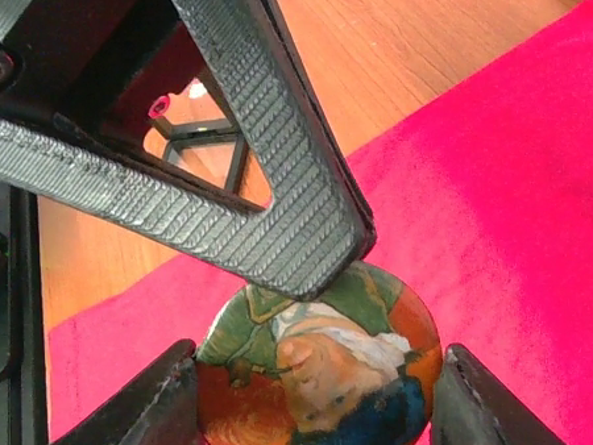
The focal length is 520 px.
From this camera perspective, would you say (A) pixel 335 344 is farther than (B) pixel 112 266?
No

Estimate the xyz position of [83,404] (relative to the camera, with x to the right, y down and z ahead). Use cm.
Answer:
(-12.9, 11.0, 32.2)

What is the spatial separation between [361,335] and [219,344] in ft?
0.080

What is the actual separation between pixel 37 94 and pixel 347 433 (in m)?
0.082

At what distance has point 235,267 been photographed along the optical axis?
0.268 ft

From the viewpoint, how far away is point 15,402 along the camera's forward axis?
13.49 inches

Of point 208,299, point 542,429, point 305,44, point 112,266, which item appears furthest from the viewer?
point 305,44

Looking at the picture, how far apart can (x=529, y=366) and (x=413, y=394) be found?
183mm

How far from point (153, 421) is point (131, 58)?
0.073 meters

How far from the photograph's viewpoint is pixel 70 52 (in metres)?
0.094

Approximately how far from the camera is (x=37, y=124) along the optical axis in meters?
0.090

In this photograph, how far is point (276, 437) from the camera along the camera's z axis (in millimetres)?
89

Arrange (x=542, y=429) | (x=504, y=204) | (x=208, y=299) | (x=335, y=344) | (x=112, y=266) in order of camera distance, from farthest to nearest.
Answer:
1. (x=112, y=266)
2. (x=208, y=299)
3. (x=504, y=204)
4. (x=335, y=344)
5. (x=542, y=429)

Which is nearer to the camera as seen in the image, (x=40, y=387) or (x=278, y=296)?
(x=278, y=296)

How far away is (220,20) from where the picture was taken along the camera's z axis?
7.6cm

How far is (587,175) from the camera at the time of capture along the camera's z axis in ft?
0.911

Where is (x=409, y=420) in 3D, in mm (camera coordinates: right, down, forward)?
(19, 34, 90)

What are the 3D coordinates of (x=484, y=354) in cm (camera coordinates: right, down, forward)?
(9.2, 6.5, 25.4)

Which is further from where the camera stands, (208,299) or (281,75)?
(208,299)

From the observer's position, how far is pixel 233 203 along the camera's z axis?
82mm

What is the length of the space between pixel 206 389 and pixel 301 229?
0.109ft

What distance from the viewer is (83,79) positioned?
0.108 metres

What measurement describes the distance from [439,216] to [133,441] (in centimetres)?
25.7
